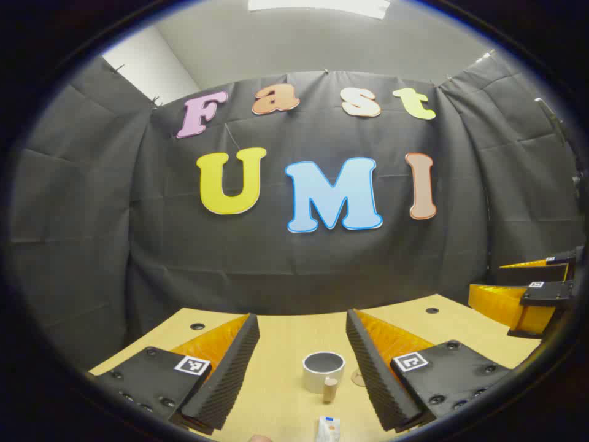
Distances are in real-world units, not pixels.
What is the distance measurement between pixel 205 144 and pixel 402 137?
76.4cm

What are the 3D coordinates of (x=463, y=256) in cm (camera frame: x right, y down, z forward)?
(70.4, 16.2, 57.9)

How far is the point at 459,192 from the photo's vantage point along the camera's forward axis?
597 mm

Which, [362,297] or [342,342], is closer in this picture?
[342,342]

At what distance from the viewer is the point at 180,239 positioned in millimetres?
647

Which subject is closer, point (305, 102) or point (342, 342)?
point (342, 342)

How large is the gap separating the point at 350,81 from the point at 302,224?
0.738 meters

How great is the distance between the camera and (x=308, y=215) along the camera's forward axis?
0.619 m

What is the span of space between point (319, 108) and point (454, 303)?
37.14 inches

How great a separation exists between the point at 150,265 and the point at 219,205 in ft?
1.459

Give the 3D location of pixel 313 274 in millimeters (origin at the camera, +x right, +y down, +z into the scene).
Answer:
(62, 200, 627)

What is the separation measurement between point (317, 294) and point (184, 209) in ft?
1.943

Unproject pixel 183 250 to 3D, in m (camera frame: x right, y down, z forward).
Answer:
(-0.420, 0.124, 0.646)

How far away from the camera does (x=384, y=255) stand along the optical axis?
620 mm

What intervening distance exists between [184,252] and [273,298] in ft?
1.249

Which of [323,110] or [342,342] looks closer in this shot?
[342,342]

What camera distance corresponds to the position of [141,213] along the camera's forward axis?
648 millimetres

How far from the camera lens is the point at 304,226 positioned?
61.9 centimetres

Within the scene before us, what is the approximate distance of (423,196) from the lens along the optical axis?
60.7 cm

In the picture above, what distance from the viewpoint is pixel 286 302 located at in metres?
0.623

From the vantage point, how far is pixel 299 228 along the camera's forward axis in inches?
24.40
